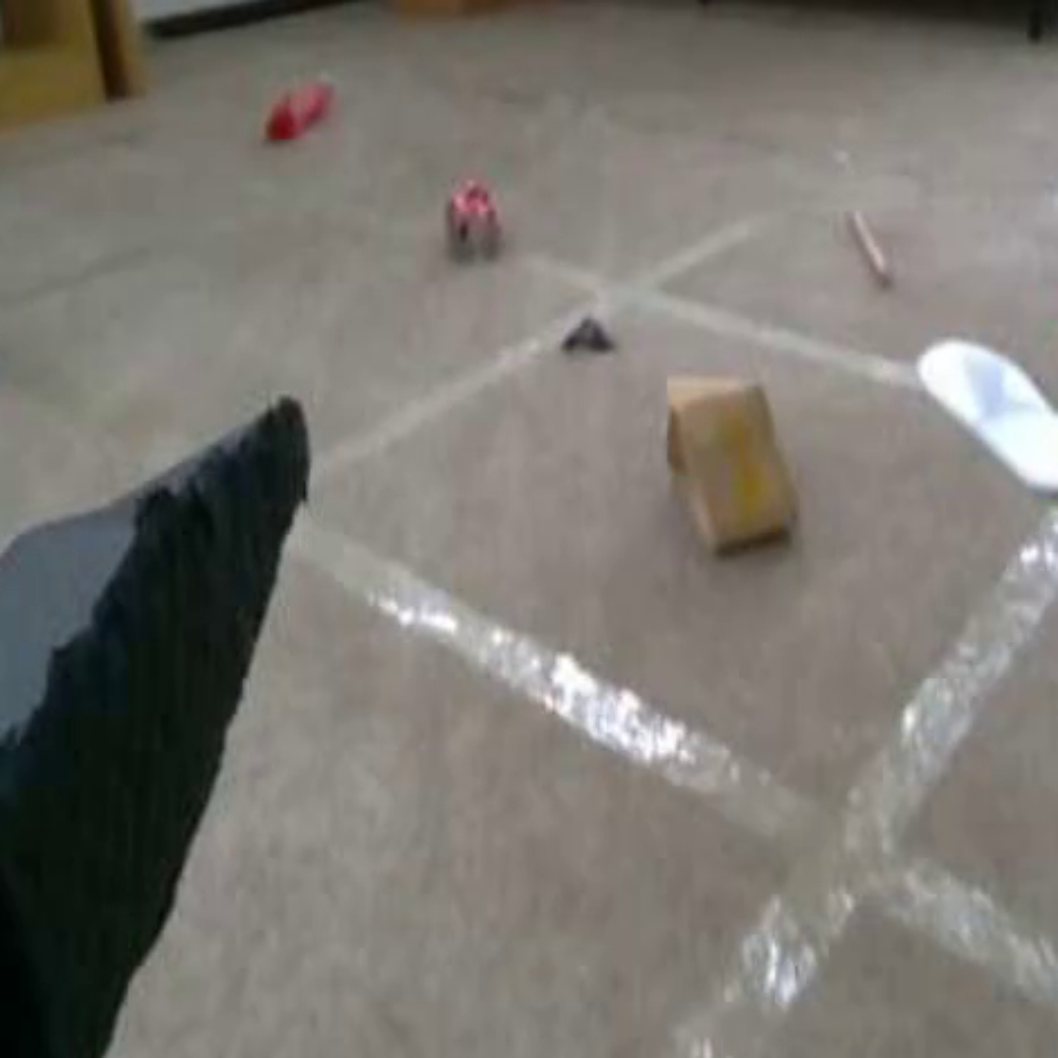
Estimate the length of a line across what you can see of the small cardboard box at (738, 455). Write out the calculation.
Actual size ≈ 8.9 cm
Opposite edges: (675, 475), (778, 443)
Size in pixels = √((778 - 675)² + (475 - 443)²) = 108 px
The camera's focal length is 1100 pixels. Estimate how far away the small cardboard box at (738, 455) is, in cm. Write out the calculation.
Distance from the camera = focal length × actual size / size in pixels = 1100 × 8.9 / 108 = 90.6 cm
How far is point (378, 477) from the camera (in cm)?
104.0
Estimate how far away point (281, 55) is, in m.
2.70
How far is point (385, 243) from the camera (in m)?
1.57
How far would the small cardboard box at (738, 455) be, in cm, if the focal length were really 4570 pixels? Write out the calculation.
Distance from the camera = focal length × actual size / size in pixels = 4570 × 8.9 / 108 = 376.6 cm
